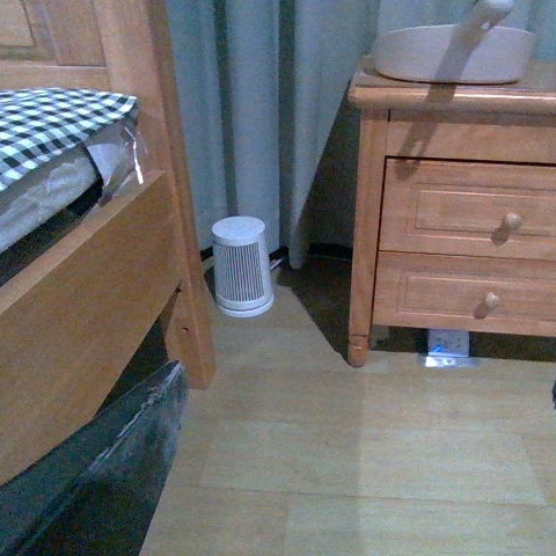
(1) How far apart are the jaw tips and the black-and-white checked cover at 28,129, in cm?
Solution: Around 44.5cm, I'd say.
